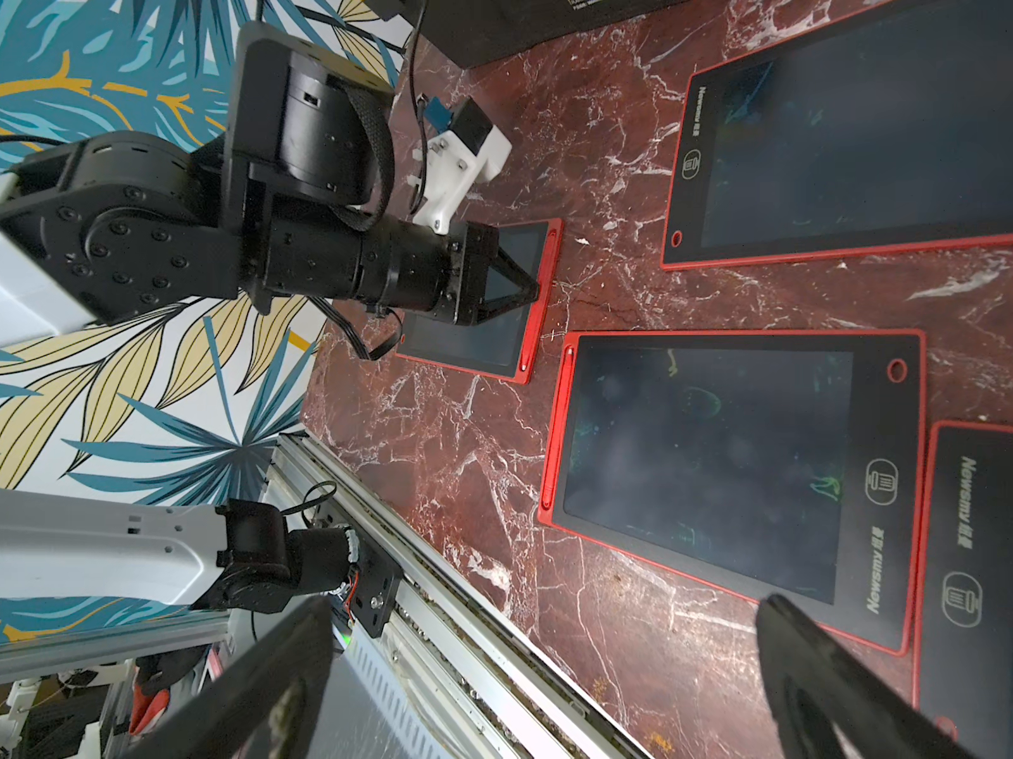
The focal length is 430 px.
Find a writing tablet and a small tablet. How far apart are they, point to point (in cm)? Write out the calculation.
Writing tablet: pixel (937, 122), depth: about 22.1 cm
Small tablet: pixel (735, 449), depth: about 25.4 cm
Gap across the image: about 18.7 cm
Depth gap = 25.4 - 22.1 = 3.3 cm
Total distance = sqrt(gap across the image^2 + depth gap^2) = sqrt(18.7^2 + 3.3^2) = 19.0 cm
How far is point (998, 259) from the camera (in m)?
0.200
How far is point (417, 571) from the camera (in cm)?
42.0
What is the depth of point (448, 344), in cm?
45.5
